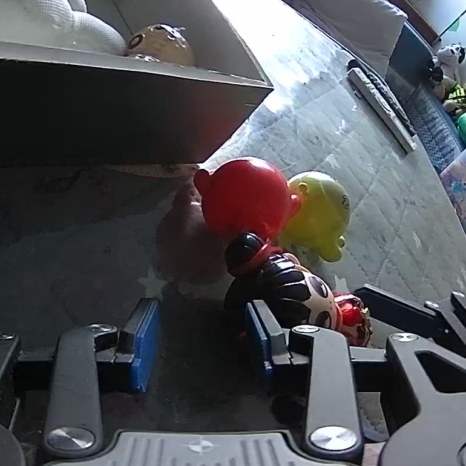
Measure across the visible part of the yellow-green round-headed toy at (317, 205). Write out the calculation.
Physical size ≈ 4.8 cm
Edge pixels: (312, 249), (322, 172)
Size in the image = sqrt((322 - 312)^2 + (249 - 172)^2) = 78 px
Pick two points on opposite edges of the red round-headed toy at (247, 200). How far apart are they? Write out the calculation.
Physical size ≈ 4.6 cm
Edge pixels: (203, 213), (289, 189)
Size in the image = sqrt((289 - 203)^2 + (213 - 189)^2) = 89 px
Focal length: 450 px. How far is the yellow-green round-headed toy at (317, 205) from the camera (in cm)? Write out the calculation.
Depth = focal length * physical size / size in the image = 450 * 4.8 / 78 = 27.7 cm
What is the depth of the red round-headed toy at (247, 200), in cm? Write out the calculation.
Depth = focal length * physical size / size in the image = 450 * 4.6 / 89 = 23.3 cm
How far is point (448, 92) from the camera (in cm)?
214.9
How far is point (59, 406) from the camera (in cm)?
7.0
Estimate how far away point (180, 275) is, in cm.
22.0
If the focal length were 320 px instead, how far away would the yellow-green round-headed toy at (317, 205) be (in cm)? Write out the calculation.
Depth = focal length * physical size / size in the image = 320 * 4.8 / 78 = 19.7 cm
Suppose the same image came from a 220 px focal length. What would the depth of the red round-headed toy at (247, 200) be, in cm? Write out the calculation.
Depth = focal length * physical size / size in the image = 220 * 4.6 / 89 = 11.4 cm
